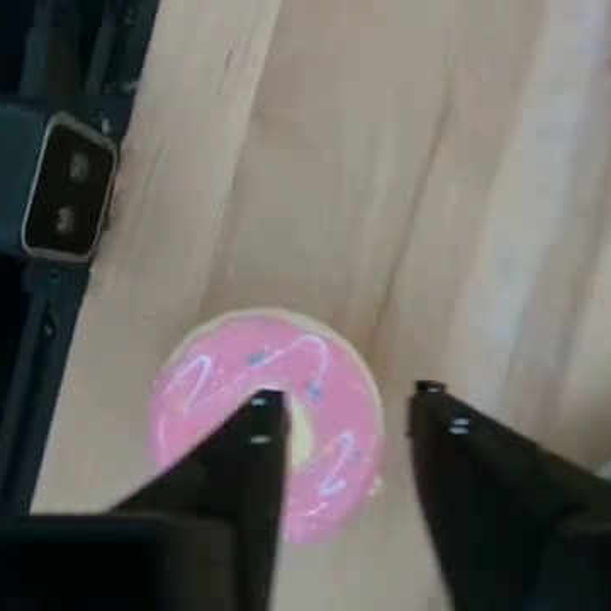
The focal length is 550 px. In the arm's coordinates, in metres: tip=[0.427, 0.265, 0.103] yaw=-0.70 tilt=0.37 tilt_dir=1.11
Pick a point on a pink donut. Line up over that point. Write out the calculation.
Pink donut: at (330, 403)
Where the gripper would land: (345, 365)
Gap right in the image ≈ -0.005 m
Gap up in the image ≈ -0.012 m
Image right, in the arm's axes = (cos(yaw), sin(yaw)) = (cos(-0.70), sin(-0.70)) = (0.765, -0.644)
Image up, in the arm's axes = (-sin(yaw), cos(yaw)) = (0.644, 0.765)
Move = gap right × image right + gap up × image up = -0.005 × (0.765, -0.644) + (-0.012) × (0.644, 0.765) = (-0.012, -0.006) m
New position = tip + move = (0.427, 0.265) + (-0.012, -0.006) = (0.415, 0.259) m
Length of the move = √((-0.012)² + (-0.006)²) = 0.013 m
Lined up already (within 0.02 m)? 0.013 < 0.02, so yes
